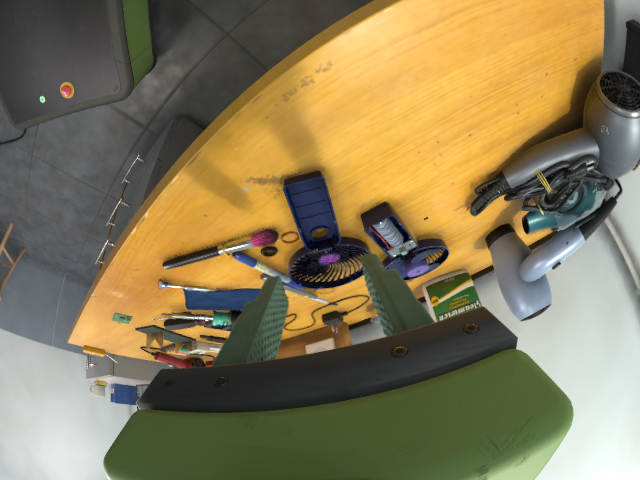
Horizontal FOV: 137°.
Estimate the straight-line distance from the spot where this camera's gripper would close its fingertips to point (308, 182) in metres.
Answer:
0.087

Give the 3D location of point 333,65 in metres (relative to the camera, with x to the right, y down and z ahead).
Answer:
(0.008, -0.108, 0.140)

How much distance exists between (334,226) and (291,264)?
2.80 inches

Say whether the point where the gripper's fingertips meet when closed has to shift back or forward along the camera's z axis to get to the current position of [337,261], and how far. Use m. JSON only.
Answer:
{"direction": "forward", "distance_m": 0.162}

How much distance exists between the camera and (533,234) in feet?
1.419

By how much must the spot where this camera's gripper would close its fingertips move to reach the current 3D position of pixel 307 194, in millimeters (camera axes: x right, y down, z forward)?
(-14, -69, 50)

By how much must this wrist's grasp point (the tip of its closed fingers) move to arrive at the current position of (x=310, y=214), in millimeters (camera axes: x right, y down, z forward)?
(-12, -53, 72)

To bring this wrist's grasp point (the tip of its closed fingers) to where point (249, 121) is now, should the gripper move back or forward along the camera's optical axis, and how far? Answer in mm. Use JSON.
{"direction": "back", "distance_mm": 19}

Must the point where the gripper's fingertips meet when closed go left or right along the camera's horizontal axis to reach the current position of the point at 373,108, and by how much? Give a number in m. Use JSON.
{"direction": "right", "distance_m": 0.035}

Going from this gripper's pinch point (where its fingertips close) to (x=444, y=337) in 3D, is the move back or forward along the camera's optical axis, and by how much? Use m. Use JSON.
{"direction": "back", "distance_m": 0.122}

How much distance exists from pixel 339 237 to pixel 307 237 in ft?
0.112

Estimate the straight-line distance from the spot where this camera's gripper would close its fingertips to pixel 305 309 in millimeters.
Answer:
344

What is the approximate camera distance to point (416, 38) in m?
0.127

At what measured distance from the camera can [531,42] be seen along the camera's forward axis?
11.9 centimetres

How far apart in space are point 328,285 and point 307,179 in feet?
0.663

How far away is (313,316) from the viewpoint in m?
0.559

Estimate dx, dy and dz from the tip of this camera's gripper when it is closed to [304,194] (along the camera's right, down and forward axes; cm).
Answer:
(-1.6, -6.9, 4.9)

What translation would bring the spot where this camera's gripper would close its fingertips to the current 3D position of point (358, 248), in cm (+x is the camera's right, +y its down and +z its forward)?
(4.4, -1.8, 13.9)

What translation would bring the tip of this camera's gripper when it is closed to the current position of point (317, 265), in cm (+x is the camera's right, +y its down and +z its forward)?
(-0.6, 0.5, 16.4)

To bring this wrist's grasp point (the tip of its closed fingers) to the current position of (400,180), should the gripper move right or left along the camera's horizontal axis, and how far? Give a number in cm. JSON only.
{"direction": "right", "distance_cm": 7.4}
